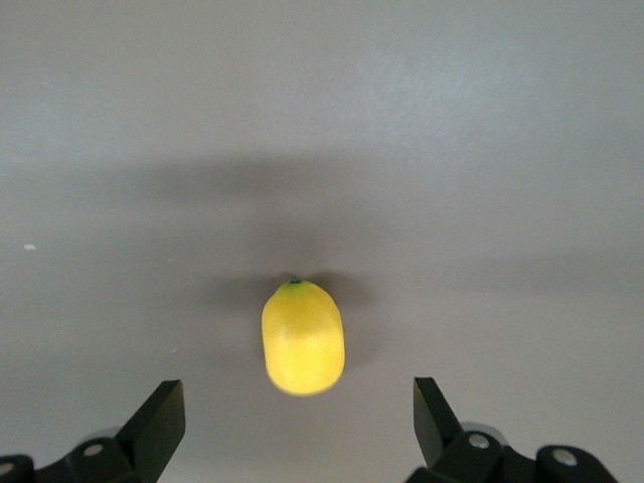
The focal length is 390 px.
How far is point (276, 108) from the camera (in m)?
0.28
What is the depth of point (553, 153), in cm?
27.4
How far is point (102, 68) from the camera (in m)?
0.27
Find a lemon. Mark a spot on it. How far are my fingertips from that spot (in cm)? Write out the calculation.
Where the fingertips would meet: at (298, 384), depth ≈ 16.4 cm
Lemon: at (303, 334), depth ≈ 25.6 cm
Ahead = object depth - fingertip depth = 25.6 - 16.4 = 9.2 cm
Right of the fingertips ≈ -0.3 cm
Down from the fingertips ≈ 0.0 cm
Total distance = sqrt(ahead^2 + right^2 + down^2) = sqrt(9.2^2 + (-0.3)^2 + 0.0^2) = 9.2 cm
